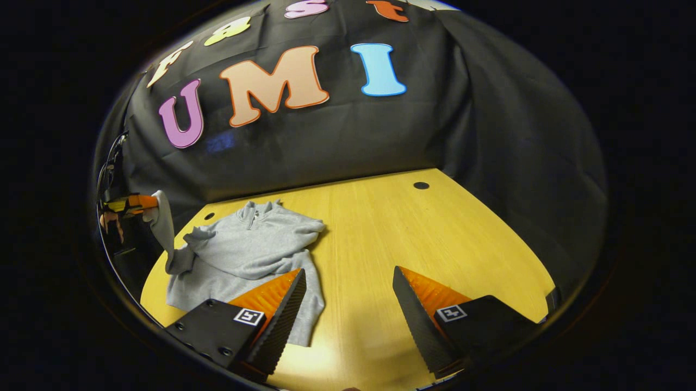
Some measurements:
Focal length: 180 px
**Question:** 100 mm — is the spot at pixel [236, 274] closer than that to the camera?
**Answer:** no

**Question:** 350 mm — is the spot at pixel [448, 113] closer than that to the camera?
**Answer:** no

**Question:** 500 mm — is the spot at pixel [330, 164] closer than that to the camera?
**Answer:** no

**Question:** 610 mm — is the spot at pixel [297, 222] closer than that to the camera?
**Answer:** yes

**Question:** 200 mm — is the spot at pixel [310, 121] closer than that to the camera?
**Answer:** no

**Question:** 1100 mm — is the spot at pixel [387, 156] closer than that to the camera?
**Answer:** yes

